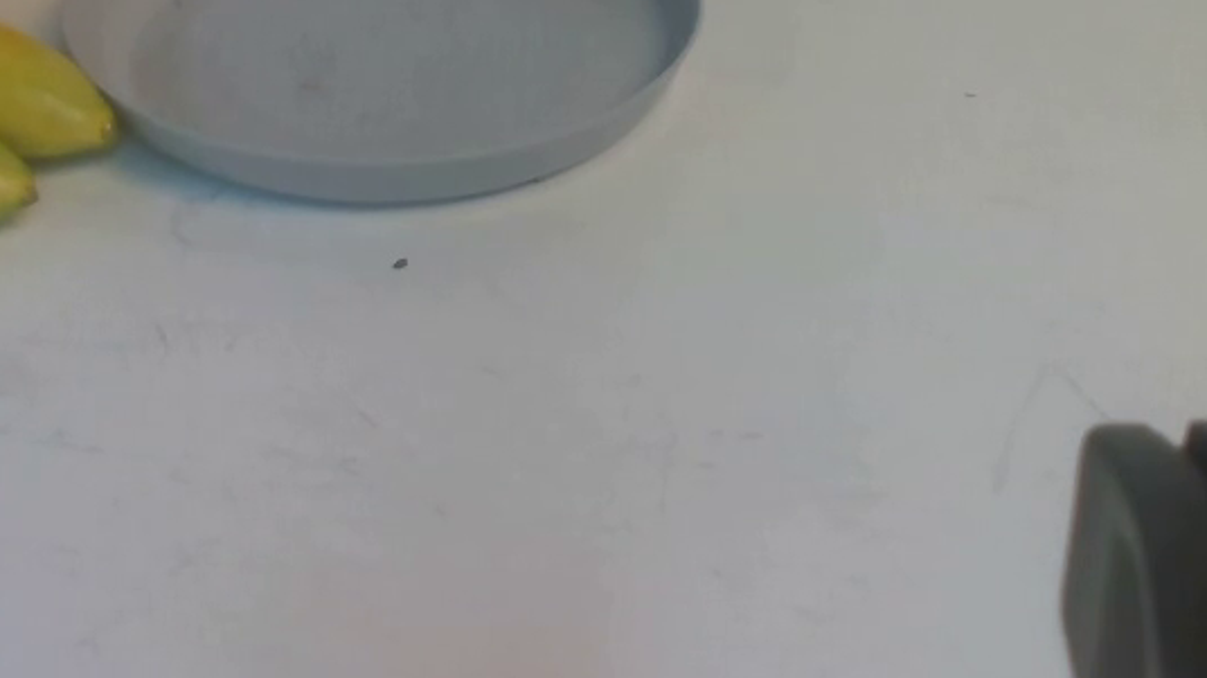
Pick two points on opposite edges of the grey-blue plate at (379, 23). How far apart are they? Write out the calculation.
Physical size ≈ 19.7 cm
Edge pixels: (55, 31), (696, 31)
Size in pixels = 696 - 55 = 641 px
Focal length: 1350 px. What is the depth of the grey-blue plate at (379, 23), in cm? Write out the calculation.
Depth = focal length * physical size / size in pixels = 1350 * 19.7 / 641 = 41.5 cm
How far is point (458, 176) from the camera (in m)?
0.379
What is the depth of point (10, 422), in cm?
32.0
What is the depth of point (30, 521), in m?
0.299
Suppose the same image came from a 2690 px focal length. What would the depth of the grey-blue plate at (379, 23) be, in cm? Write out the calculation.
Depth = focal length * physical size / size in pixels = 2690 * 19.7 / 641 = 82.7 cm
